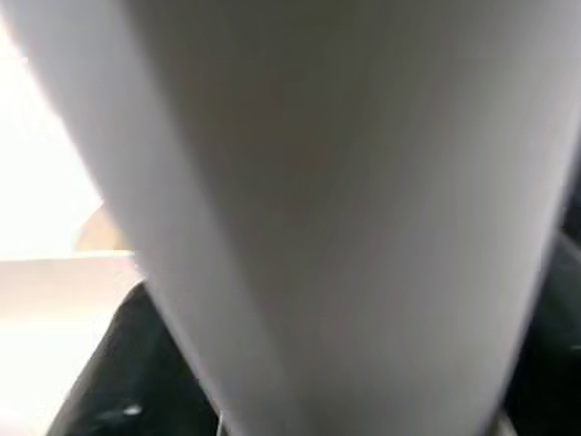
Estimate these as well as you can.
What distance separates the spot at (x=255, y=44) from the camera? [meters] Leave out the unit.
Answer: 0.047
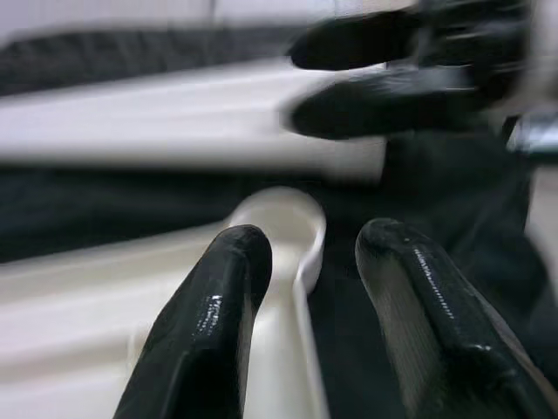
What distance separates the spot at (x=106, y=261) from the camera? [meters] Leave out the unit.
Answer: 0.183
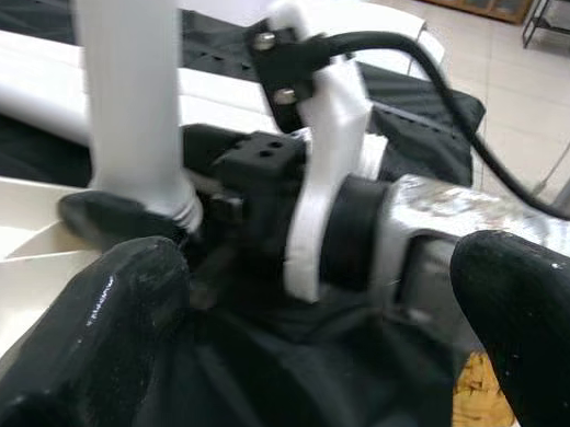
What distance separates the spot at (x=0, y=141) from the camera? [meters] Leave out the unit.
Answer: 0.265
